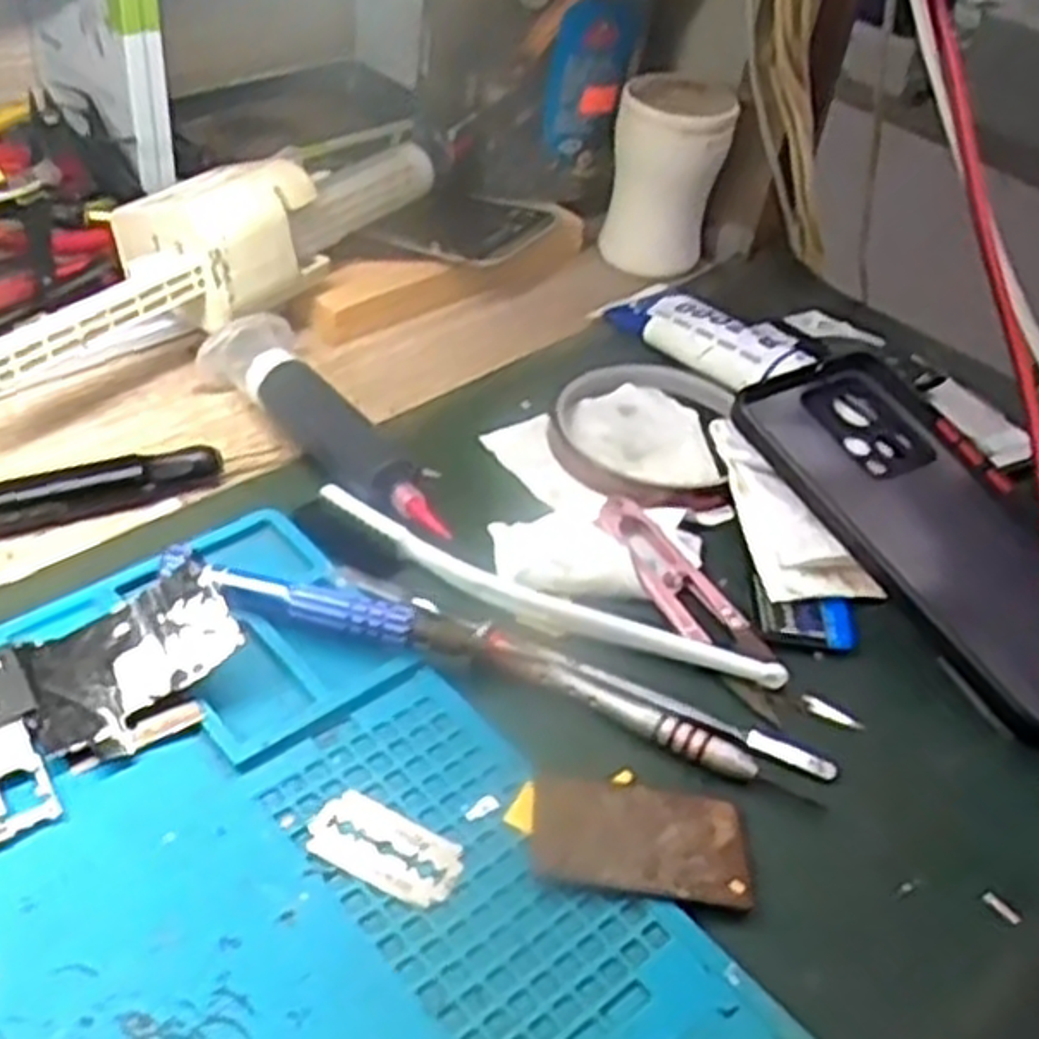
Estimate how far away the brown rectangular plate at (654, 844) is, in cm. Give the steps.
Opposite edges: (531, 825), (750, 863)
Actual span ≈ 6.3 cm
Apparent span = sqrt((750 - 531)^2 + (863 - 825)^2) = 222 px
Focal length ≈ 1160 px
Distance from the camera = focal length * actual span / apparent span = 1160 * 6.3 / 222 = 32.9 cm
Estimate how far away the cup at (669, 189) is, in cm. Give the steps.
Opposite edges: (687, 75), (639, 277)
Actual span ≈ 10.1 cm
Apparent span = sqrt((687 - 639)^2 + (277 - 75)^2) = 208 px
Distance from the camera = focal length * actual span / apparent span = 1160 * 10.1 / 208 = 56.3 cm
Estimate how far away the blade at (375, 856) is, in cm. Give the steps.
Opposite edges: (316, 814), (454, 888)
Actual span ≈ 4.3 cm
Apparent span = sqrt((454 - 316)^2 + (888 - 814)^2) = 157 px
Distance from the camera = focal length * actual span / apparent span = 1160 * 4.3 / 157 = 31.8 cm
